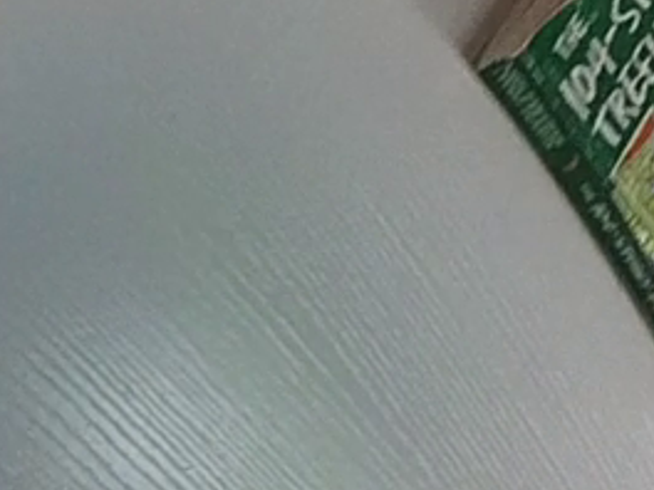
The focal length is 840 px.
Input: Compute the depth of the spot at pixel x=330, y=404 in camera coordinates. Answer in centimetres. Tell me briefly.
Output: 27.3 centimetres or so.
Input: How far off is the spot at pixel x=191, y=451 from whoever took this picture, in centimetres? Tell me briefly.
Output: Roughly 24.6 centimetres.
Input: Distance, the spot at pixel x=147, y=129 to the spot at pixel x=125, y=468, in centimetres? Answer in a sentence.
Output: The distance is about 10.1 centimetres.
Input: Is the distance from the camera to the spot at pixel x=125, y=468 greater than the distance to the spot at pixel x=305, y=221? Return a boolean.
Output: false
Input: what depth is the spot at pixel x=330, y=219 at
Answer in centimetres. Answer in a sentence.
Output: The depth is 28.0 centimetres.
